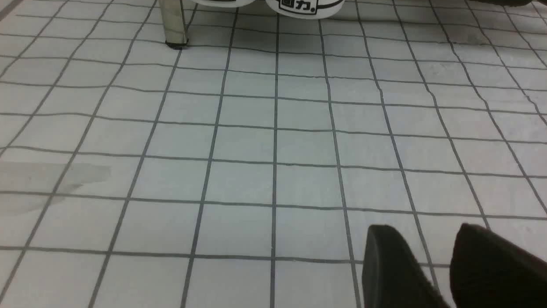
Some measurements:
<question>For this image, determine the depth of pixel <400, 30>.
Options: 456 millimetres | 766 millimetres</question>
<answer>456 millimetres</answer>
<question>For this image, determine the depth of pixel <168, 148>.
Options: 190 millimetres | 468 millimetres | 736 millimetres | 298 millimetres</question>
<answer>298 millimetres</answer>
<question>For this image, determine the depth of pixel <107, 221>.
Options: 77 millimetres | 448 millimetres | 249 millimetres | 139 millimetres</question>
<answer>249 millimetres</answer>
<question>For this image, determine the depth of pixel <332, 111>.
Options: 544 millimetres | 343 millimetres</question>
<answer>343 millimetres</answer>
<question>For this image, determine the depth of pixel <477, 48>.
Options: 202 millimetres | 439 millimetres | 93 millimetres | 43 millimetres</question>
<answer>439 millimetres</answer>
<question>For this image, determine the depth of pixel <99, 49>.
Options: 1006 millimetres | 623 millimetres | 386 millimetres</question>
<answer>386 millimetres</answer>
